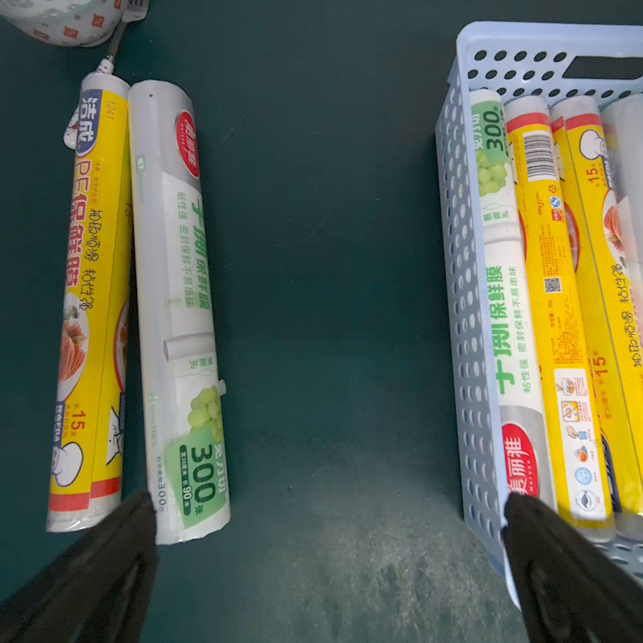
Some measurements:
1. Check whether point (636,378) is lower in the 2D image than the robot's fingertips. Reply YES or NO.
NO.
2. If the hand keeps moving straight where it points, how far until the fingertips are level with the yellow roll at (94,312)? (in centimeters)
15.5 centimetres.
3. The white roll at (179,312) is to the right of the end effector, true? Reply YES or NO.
NO.
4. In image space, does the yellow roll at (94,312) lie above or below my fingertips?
Above.
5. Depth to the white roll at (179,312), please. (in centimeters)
23.6 centimetres.
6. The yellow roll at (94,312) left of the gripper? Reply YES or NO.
YES.
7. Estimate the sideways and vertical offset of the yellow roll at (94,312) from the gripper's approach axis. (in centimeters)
16.3 centimetres to the left / 2.3 centimetres down.
